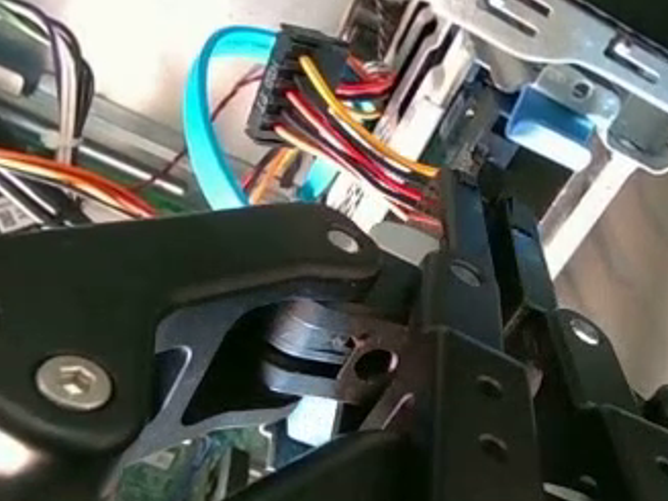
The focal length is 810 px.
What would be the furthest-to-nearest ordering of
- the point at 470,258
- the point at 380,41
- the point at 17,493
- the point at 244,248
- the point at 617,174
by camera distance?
1. the point at 380,41
2. the point at 617,174
3. the point at 470,258
4. the point at 244,248
5. the point at 17,493

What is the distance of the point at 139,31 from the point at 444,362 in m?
0.251

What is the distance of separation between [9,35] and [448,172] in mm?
209

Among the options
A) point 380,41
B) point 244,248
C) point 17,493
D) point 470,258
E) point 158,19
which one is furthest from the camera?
point 158,19

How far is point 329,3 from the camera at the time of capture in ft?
0.986

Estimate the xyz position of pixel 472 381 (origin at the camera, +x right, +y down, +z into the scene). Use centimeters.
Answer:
(1.6, 1.5, 9.3)

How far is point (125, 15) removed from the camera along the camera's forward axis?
0.308 m

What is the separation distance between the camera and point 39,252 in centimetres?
8.8

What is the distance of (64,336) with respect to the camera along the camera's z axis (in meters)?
0.080

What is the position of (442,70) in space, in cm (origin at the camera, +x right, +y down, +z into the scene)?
(2.4, -3.9, 17.8)

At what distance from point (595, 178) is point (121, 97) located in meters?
0.214

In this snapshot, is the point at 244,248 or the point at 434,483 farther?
the point at 244,248

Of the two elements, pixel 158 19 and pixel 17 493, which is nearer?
pixel 17 493

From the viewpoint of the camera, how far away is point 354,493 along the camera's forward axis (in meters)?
0.079

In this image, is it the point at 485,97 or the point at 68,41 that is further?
the point at 68,41

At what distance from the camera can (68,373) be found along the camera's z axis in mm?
77

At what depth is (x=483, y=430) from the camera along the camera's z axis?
85 millimetres

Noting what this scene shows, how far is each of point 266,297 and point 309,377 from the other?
1.8 cm

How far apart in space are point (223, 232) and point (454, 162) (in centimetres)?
7.9

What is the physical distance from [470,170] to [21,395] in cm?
11.4

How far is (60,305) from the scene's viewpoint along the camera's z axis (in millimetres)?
83

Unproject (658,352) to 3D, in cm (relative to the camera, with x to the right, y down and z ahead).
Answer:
(9.4, 2.9, 22.5)

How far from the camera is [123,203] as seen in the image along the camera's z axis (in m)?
0.247
